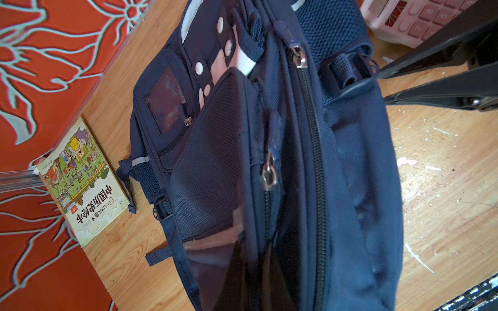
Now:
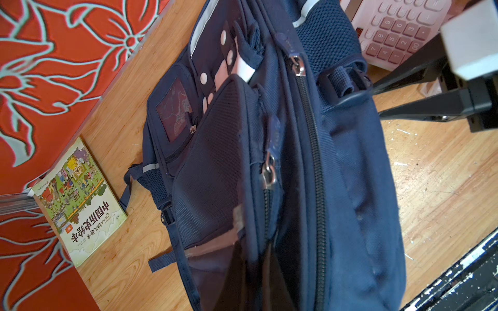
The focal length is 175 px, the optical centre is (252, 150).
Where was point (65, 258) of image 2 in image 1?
[72, 236]
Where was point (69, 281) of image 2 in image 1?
[76, 259]
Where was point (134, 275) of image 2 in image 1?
[137, 259]
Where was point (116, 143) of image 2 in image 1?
[118, 125]
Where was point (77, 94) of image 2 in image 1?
[76, 70]
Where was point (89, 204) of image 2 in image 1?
[92, 186]
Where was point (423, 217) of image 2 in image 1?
[453, 230]
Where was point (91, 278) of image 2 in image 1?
[97, 258]
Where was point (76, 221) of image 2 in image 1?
[81, 203]
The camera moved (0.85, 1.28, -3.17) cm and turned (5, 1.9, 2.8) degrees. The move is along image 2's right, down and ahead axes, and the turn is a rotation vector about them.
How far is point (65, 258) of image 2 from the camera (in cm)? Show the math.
Match in image 1: (72, 236)
Lens distortion: small, but non-square pixels can throw off triangulation
Depth by eye ≈ 47.7 cm
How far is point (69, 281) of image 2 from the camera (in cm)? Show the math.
Match in image 1: (76, 259)
Lens distortion: small, but non-square pixels can throw off triangulation
Depth by eye ≈ 44.9 cm
